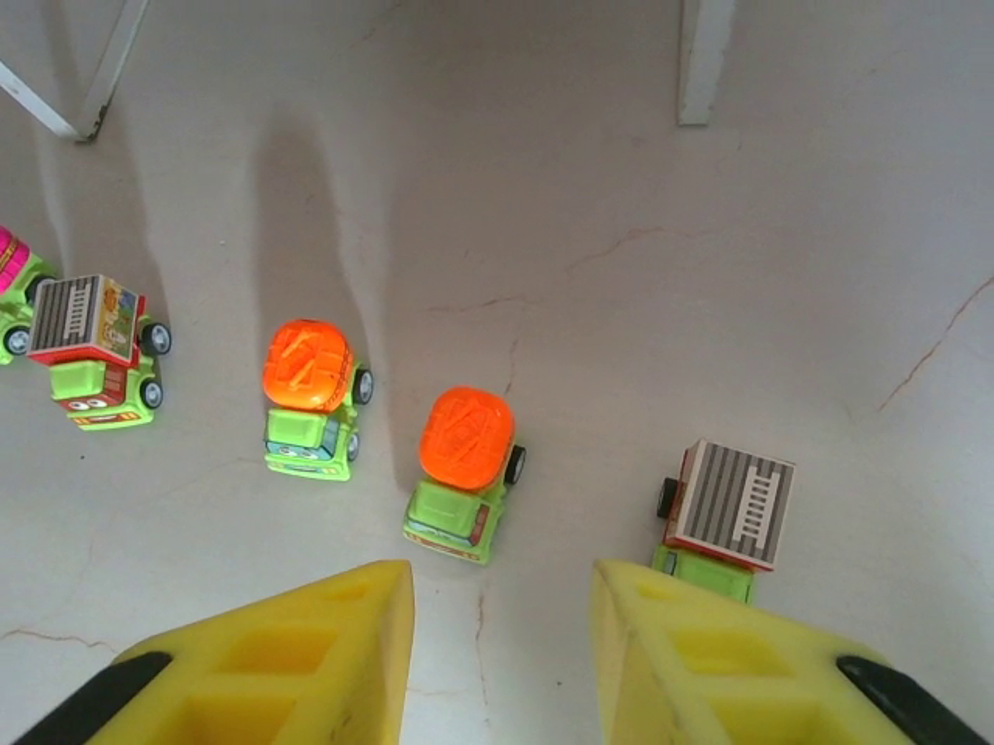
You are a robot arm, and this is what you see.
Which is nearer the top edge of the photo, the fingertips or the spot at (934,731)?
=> the fingertips
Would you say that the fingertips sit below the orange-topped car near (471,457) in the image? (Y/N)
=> Y
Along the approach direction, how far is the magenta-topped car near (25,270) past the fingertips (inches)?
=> about 7 inches
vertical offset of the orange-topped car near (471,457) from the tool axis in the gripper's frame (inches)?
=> down 1 inch
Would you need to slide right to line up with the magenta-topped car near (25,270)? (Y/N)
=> N
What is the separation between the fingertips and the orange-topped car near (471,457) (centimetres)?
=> about 8 centimetres
